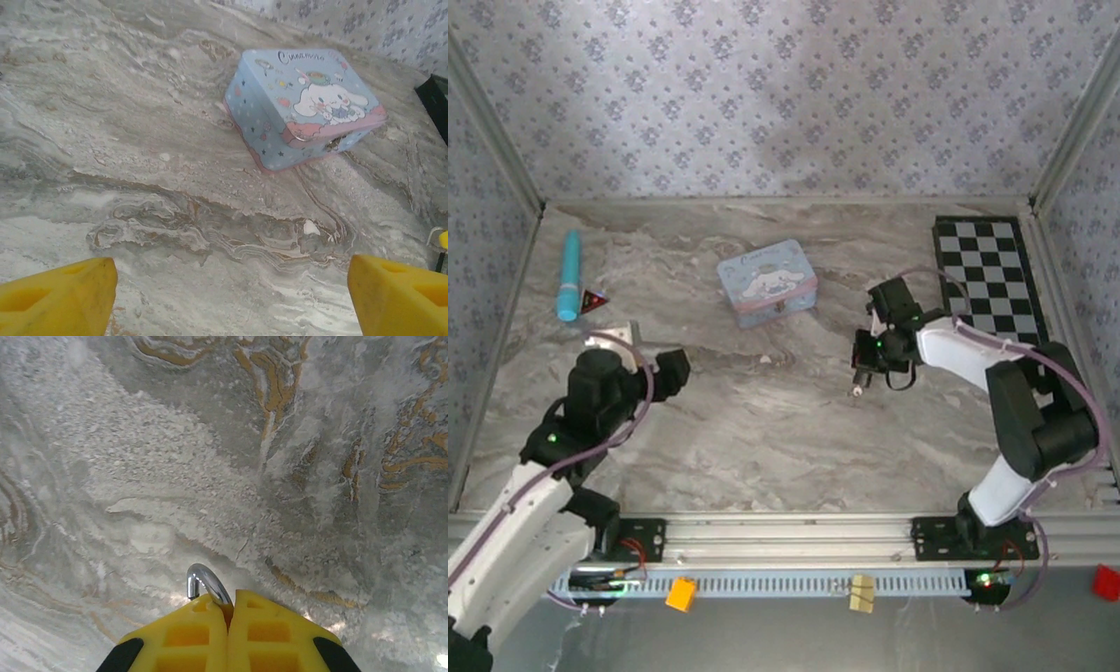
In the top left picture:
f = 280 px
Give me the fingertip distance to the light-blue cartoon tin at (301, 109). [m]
about 0.235 metres

